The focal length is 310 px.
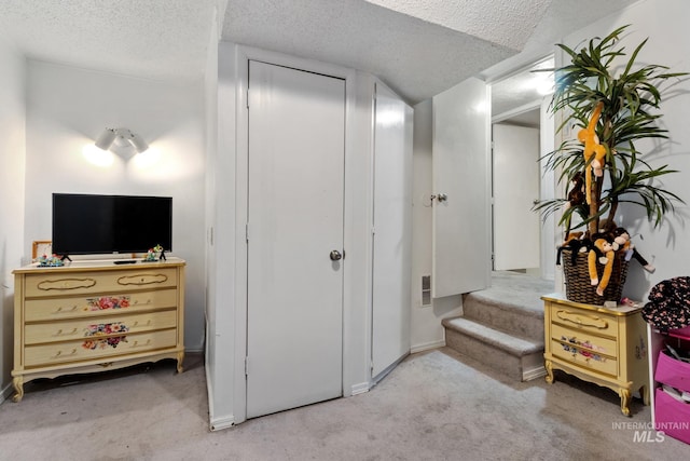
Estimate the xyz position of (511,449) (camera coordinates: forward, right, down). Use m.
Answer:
(1.58, 0.84, 1.11)

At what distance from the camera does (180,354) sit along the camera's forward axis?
8.13 feet

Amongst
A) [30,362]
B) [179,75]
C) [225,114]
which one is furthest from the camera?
[179,75]

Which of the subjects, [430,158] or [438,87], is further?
[430,158]

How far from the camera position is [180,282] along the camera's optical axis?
2.48 meters

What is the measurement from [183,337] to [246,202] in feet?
5.43

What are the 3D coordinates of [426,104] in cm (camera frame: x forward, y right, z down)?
(288, 75, -116)

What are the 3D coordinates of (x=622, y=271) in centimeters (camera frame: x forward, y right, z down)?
(192, 171, 25)

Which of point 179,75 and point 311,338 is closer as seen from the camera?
point 311,338

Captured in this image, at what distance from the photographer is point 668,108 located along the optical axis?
1920mm

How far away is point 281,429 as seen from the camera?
1746mm

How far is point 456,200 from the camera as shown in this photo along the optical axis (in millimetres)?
2889

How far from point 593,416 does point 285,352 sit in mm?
1873

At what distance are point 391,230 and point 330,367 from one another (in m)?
1.06

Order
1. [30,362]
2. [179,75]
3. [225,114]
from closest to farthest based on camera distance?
[225,114] → [30,362] → [179,75]

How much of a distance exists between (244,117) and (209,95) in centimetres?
74

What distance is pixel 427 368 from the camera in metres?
2.49

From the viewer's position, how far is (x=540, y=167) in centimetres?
403

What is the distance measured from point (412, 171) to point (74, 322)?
9.11 ft

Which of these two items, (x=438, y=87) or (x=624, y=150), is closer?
(x=624, y=150)

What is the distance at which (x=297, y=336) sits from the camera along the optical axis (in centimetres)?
195

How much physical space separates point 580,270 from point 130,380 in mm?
3258

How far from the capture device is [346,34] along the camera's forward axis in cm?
171
